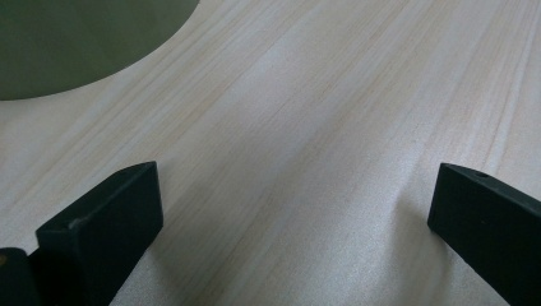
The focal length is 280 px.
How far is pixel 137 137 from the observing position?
0.112m

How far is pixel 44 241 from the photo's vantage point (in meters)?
0.052

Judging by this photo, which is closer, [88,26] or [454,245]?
[454,245]

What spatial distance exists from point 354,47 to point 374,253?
9.5 centimetres

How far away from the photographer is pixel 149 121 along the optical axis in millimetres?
116

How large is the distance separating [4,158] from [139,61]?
0.066 m

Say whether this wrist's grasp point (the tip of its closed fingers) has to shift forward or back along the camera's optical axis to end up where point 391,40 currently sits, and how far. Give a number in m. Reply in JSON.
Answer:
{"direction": "forward", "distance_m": 0.024}

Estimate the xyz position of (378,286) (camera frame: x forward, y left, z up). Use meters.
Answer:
(0.088, -0.035, -0.043)

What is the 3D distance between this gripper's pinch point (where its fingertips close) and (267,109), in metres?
0.029

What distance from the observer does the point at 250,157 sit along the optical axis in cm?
10.8

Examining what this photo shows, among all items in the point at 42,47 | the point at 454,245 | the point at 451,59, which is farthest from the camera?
the point at 451,59

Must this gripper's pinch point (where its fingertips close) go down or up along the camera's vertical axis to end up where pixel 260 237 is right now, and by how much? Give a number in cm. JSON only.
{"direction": "down", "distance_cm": 2.2}

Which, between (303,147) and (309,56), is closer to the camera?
(303,147)

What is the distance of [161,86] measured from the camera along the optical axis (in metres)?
0.124

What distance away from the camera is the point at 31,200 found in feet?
0.329

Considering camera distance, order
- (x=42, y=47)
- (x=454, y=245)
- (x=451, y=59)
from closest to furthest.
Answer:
(x=454, y=245) → (x=42, y=47) → (x=451, y=59)

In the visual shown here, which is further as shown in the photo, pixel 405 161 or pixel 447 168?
pixel 405 161

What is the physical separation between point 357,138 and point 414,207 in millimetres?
33

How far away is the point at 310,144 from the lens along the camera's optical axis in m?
0.111

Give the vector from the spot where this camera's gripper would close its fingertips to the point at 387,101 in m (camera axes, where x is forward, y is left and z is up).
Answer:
(0.007, -0.041, 0.030)

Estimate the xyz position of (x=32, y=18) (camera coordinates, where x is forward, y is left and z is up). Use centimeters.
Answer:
(9.4, 8.1, 4.6)

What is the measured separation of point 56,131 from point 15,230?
1.56 inches

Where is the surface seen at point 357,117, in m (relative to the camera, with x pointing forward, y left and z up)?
(0.116, -0.037, 0.015)

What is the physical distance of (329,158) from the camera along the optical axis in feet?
0.355

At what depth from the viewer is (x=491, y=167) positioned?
0.107 m
